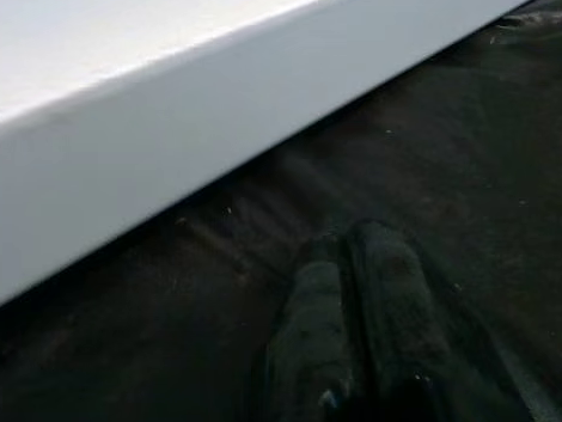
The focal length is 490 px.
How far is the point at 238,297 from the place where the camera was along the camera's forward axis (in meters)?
0.104

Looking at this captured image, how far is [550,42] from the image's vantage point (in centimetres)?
17.7

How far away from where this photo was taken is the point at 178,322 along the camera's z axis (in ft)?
0.331

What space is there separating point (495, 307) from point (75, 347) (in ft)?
0.274

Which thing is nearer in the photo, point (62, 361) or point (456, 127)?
point (62, 361)

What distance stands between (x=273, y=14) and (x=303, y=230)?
0.049m

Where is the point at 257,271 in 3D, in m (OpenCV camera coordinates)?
(-0.005, 0.013, 0.108)

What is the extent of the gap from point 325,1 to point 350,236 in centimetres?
5.6

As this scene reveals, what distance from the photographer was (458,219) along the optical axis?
0.116 meters

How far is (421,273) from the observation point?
0.232ft

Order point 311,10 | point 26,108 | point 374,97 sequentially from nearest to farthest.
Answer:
point 26,108 → point 311,10 → point 374,97

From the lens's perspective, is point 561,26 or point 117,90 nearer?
point 117,90

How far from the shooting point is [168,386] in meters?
0.093

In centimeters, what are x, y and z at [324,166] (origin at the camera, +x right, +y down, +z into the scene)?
(1.2, -1.2, 12.9)

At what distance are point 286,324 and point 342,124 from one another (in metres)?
0.087

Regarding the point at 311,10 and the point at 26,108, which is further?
the point at 311,10

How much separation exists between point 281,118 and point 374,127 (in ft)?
0.121

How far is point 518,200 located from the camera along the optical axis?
0.121 meters

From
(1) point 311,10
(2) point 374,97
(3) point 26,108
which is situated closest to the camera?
(3) point 26,108

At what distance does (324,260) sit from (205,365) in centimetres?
3.5

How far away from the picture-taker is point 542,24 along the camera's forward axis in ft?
0.609

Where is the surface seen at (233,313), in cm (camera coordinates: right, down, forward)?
(-1.0, 2.1, 10.2)

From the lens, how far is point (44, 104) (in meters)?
0.075
